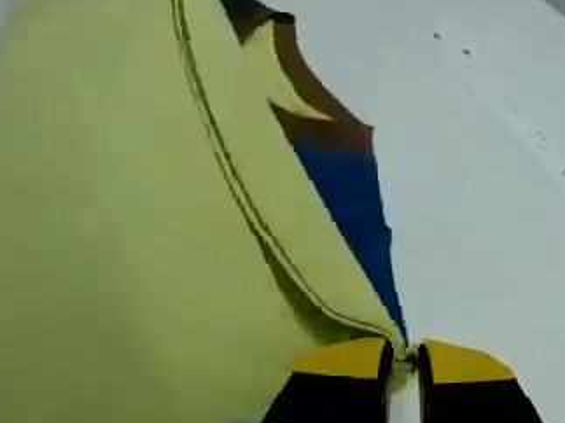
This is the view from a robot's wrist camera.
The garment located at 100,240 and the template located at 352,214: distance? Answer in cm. That's roughly 11.3cm.
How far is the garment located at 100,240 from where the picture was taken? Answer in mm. Its depth is about 142mm.
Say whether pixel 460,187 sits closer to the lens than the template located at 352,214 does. No
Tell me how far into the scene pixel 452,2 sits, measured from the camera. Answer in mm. The depth is 377mm.
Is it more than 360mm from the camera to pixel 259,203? No
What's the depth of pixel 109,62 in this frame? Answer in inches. It's roughly 7.6in from the lens.
